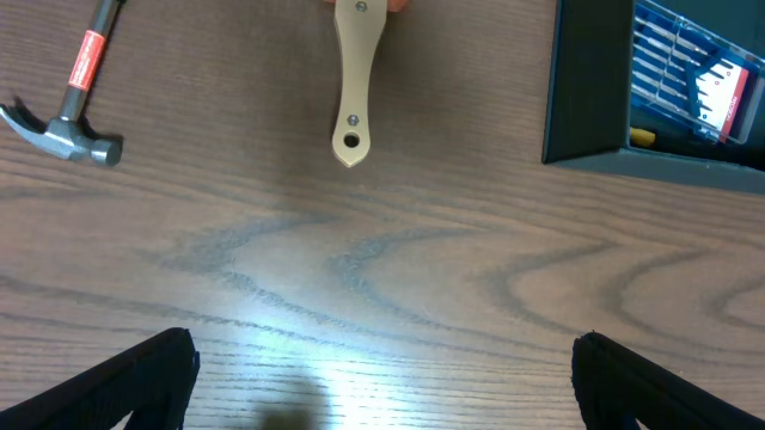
The remaining forward travel before the fingers are even with the hammer located at 62,141 is 6.0 inches.
With respect to the fingers, the hammer located at 62,141 is located on the left.
